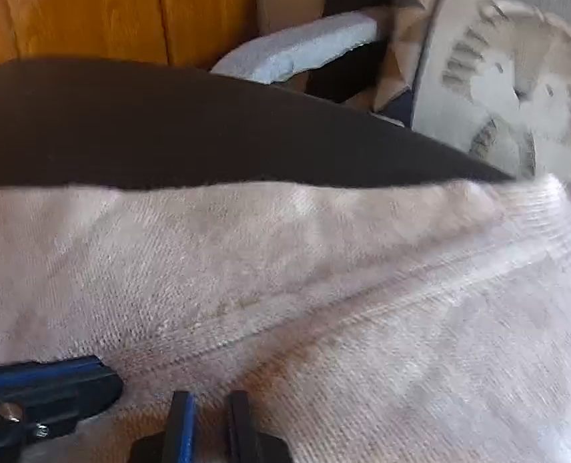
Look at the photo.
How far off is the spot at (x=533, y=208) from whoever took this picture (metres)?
0.173
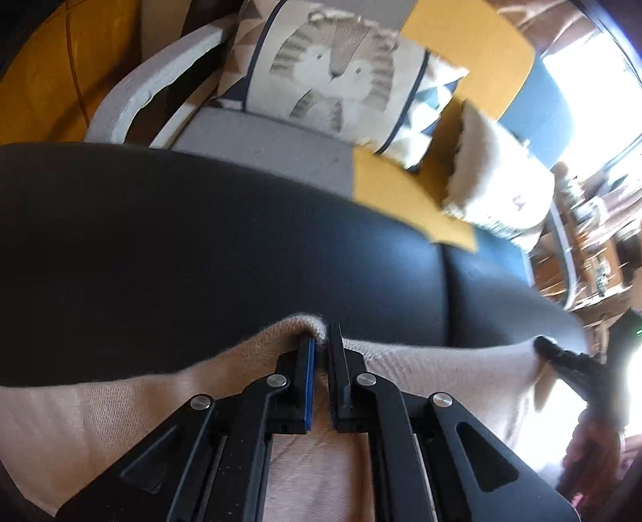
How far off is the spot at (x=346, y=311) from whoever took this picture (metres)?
0.166
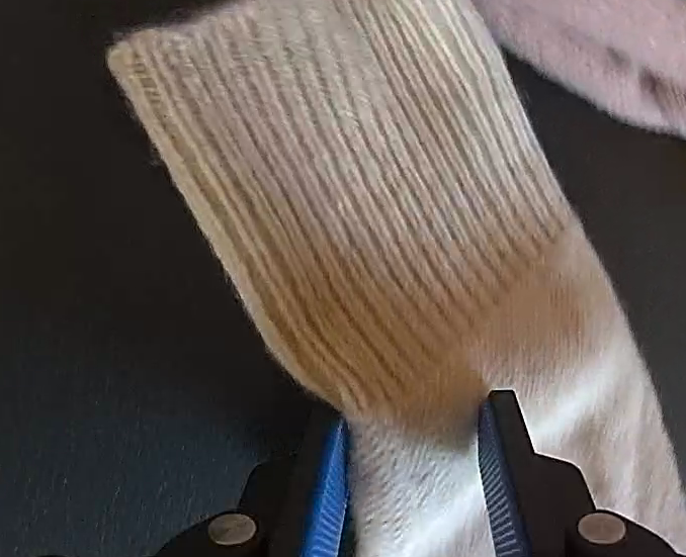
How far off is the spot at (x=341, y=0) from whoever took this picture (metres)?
0.124
